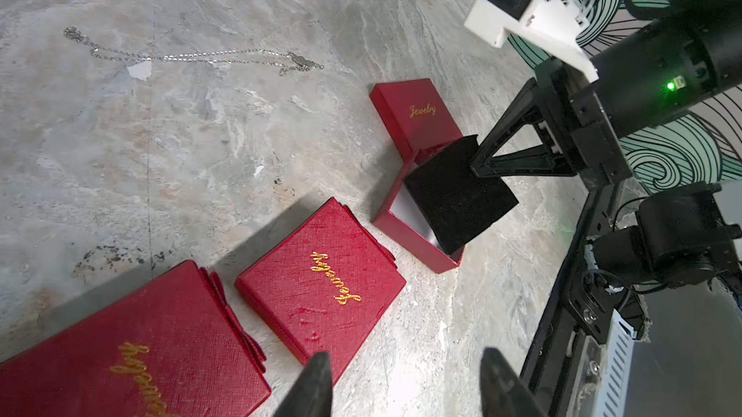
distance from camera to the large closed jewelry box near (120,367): 0.15 metres
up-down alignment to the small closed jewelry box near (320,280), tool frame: 0.07 metres down
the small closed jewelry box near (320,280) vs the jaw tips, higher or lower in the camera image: higher
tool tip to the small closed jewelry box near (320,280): 0.14 metres
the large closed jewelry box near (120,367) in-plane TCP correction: 0.13 metres to the left / 0.06 metres down
